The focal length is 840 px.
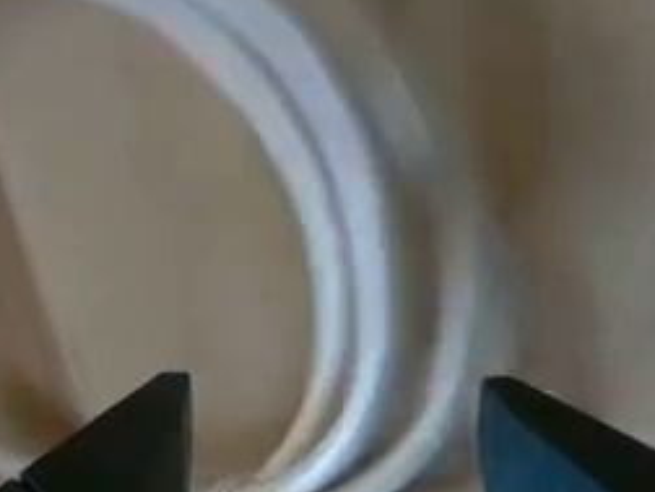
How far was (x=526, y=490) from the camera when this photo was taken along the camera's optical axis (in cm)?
9.1

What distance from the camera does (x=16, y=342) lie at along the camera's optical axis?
0.173 m

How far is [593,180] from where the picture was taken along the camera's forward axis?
0.145 m

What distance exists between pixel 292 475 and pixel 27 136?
3.38 inches

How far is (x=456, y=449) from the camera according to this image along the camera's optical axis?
0.549 feet

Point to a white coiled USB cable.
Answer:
(53, 199)

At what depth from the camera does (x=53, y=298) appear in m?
0.168

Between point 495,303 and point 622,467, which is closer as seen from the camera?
point 622,467

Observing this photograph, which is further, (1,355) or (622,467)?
(1,355)

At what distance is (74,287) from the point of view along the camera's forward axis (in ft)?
0.545

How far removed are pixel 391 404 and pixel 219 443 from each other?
3.8 cm

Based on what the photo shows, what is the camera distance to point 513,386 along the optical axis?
10.3 cm

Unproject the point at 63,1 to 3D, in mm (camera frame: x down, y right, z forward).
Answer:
(-43, -46, 146)

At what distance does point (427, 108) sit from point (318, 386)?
58 millimetres

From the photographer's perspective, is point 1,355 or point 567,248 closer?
point 567,248

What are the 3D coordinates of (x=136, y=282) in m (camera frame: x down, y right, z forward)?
(0.007, -0.038, 0.164)

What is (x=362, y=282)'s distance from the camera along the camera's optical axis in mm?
155

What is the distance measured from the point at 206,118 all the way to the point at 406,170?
3.6 cm
